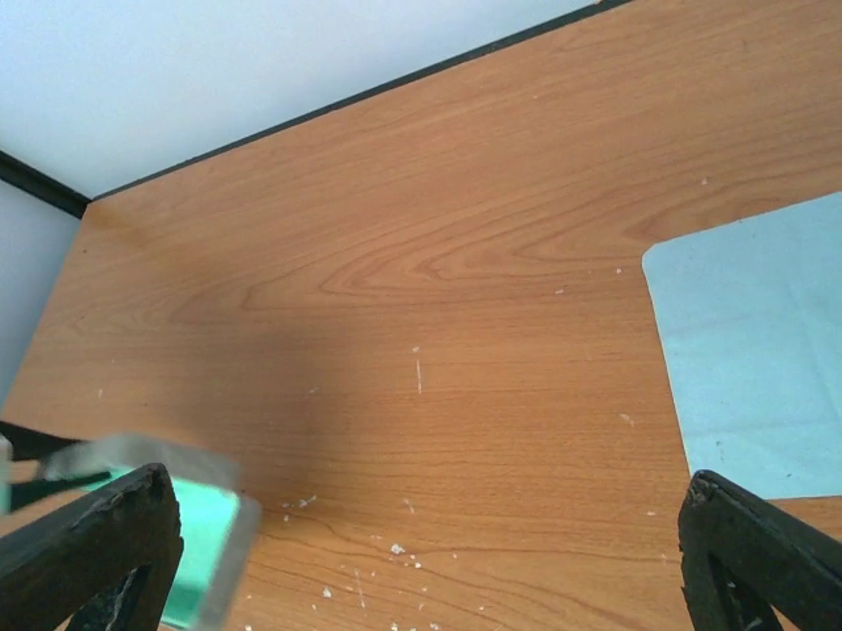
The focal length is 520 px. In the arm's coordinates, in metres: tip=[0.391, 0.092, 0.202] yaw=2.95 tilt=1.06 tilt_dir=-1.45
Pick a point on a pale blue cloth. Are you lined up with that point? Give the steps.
Pale blue cloth: at (750, 356)
Where the gripper would land if lowered straight down: (625, 549)
Gap right in the picture ~ 0.074 m
Gap up in the picture ~ 0.082 m
Picture right, in the arm's axes = (cos(yaw), sin(yaw)) = (cos(2.95), sin(2.95)) = (-0.982, 0.190)
Picture up, in the arm's axes = (-sin(yaw), cos(yaw)) = (-0.190, -0.982)
Move = gap right * picture right + gap up * picture up = 0.074 * (-0.982, 0.190) + 0.082 * (-0.190, -0.982) = (-0.088, -0.066) m
New position = tip + move = (0.391, 0.092) + (-0.088, -0.066) = (0.303, 0.026) m
Distance to move = sqrt((-0.088)**2 + (-0.066)**2) = 0.110 m
Lined up (within 0.02 m)? 0.110 >= 0.02, so no
